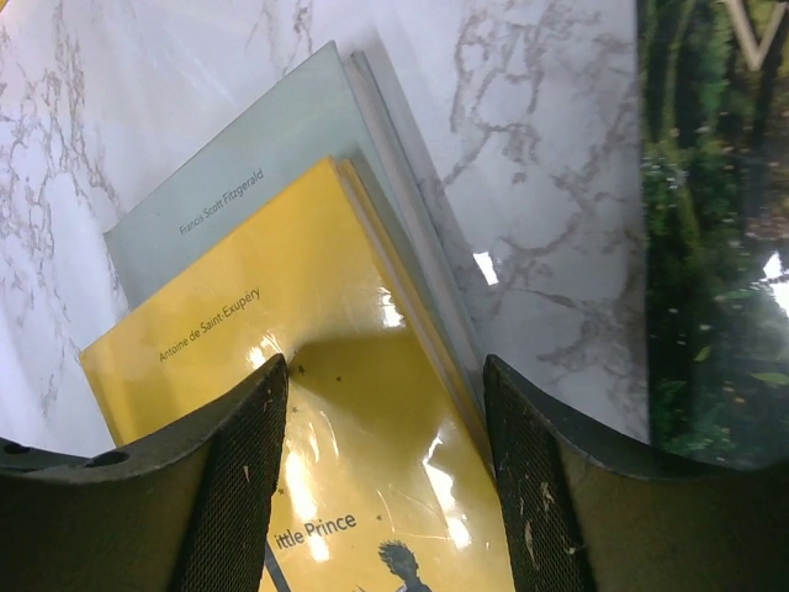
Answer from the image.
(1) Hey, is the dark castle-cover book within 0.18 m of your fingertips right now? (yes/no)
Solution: Yes
